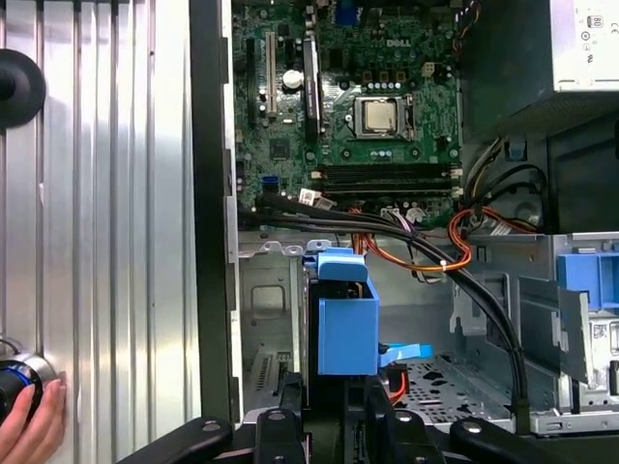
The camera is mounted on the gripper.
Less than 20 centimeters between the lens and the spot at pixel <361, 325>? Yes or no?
yes
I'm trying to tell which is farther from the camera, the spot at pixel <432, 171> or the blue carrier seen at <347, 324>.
the spot at pixel <432, 171>
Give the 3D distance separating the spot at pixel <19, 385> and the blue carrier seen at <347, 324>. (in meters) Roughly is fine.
roughly 0.41 meters
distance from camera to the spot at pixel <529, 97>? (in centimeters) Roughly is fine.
roughly 30 centimeters
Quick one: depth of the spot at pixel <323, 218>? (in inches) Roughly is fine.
roughly 13 inches
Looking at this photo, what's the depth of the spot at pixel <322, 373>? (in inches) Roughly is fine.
roughly 5 inches
